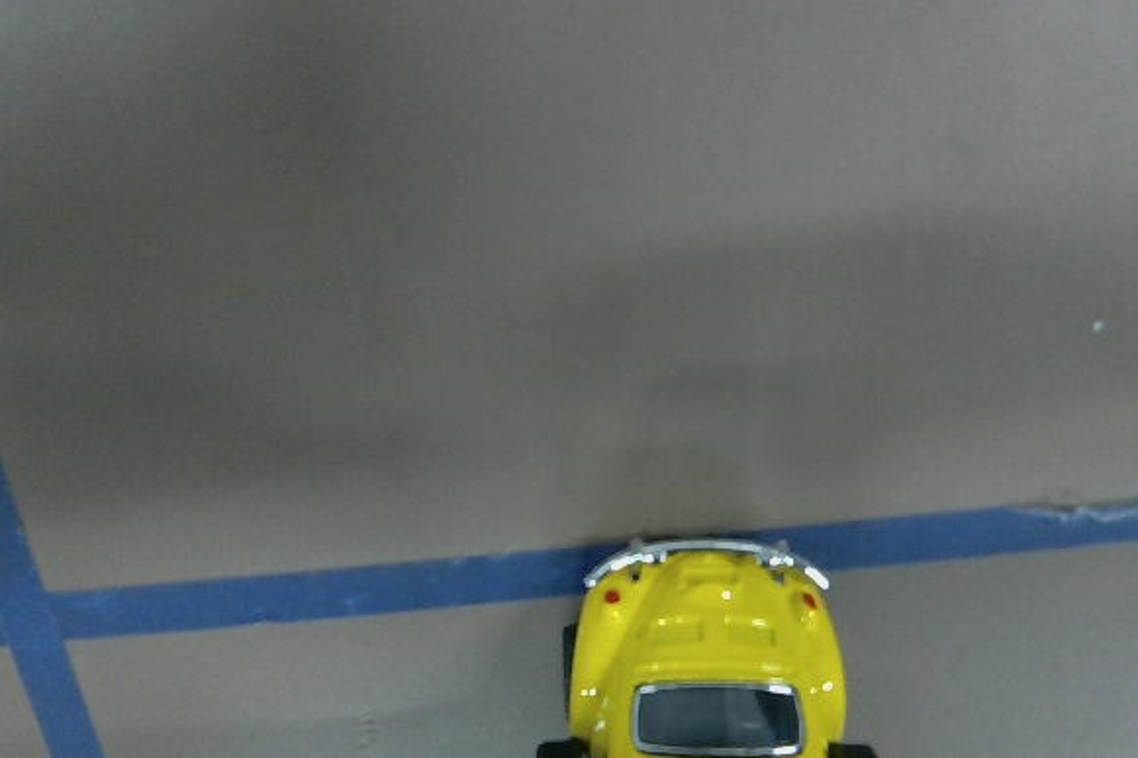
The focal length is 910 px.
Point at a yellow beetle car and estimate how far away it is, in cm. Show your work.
Location: (702, 664)
Edge pixels: (580, 739), (839, 739)
Size in the image = 839 - 580 = 259 px
Real size: about 4.1 cm
Depth = focal length * real size / size in the image = 910 * 4.1 / 259 = 14.4 cm
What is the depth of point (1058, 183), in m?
0.148
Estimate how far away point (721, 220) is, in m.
0.146
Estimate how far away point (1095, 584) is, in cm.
17.7
